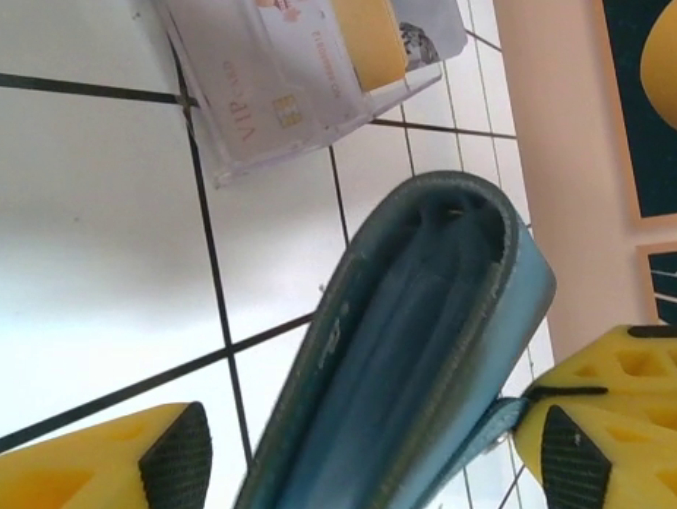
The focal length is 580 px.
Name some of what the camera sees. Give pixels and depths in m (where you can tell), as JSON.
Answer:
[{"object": "clear plastic box", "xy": [231, 144]}, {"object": "table", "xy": [34, 231], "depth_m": 0.172}]

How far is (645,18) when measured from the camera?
2.004 ft

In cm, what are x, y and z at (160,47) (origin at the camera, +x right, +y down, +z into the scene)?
(-6.7, -7.8, 21.7)

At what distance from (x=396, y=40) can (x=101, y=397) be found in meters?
0.18

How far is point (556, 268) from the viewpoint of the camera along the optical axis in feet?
2.26

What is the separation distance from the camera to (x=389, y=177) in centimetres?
36.6

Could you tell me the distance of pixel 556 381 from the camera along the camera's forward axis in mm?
132

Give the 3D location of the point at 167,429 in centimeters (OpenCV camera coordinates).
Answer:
(-2.3, 2.4, 8.2)

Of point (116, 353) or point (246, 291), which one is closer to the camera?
point (116, 353)

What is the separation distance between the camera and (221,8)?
21.2cm

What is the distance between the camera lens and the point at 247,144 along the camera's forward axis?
22.8 cm

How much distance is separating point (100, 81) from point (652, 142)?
61.3 cm

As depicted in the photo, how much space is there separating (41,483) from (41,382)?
0.351ft

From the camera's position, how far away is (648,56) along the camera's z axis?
2.018ft

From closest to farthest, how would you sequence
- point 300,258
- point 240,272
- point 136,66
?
point 136,66 → point 240,272 → point 300,258

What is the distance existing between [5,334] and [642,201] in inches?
25.54

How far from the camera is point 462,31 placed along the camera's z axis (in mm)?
269

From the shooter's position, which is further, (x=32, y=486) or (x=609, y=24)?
(x=609, y=24)
